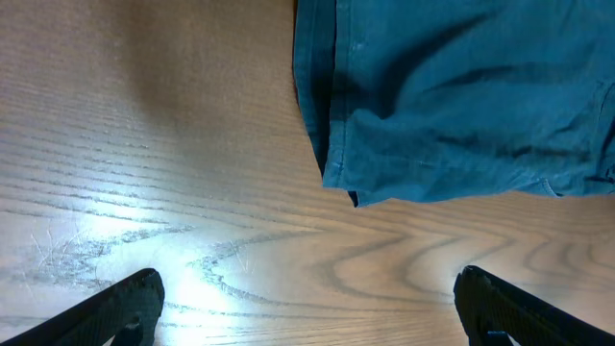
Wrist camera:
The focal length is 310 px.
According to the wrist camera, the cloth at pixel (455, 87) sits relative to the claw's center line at 1.4 cm up.
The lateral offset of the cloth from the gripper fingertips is 14.2 cm right.
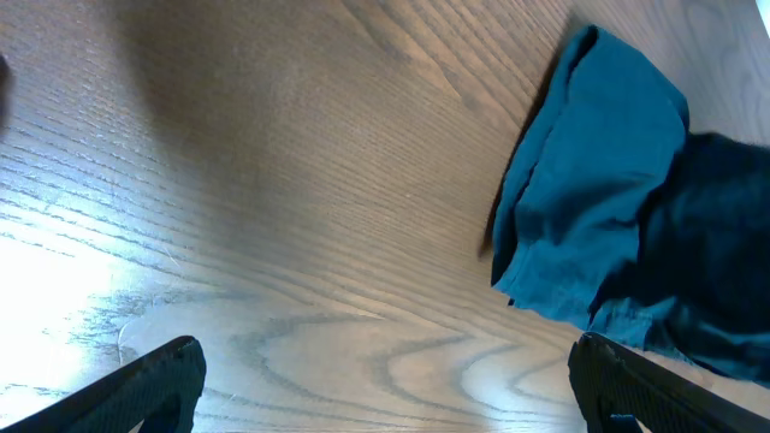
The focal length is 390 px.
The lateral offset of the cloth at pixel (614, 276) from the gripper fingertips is 25.4 cm right.
